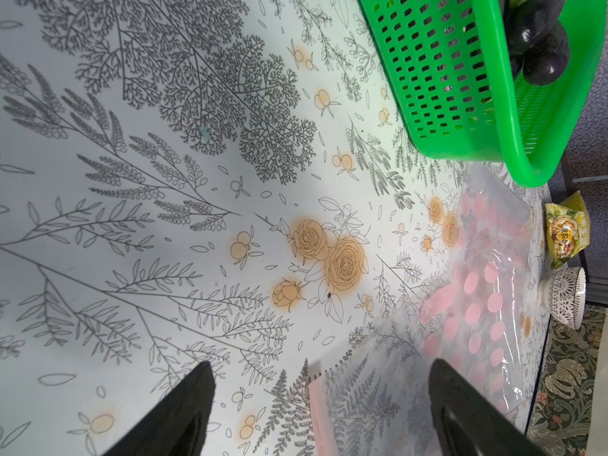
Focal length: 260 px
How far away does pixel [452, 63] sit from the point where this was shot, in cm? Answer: About 17.0 cm
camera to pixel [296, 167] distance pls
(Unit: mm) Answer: About 177 mm
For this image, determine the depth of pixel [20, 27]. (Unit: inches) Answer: About 4.2 in
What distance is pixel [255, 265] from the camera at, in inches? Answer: About 6.4 in
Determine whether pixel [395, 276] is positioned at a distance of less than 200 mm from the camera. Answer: No
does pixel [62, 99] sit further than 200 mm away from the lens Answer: No
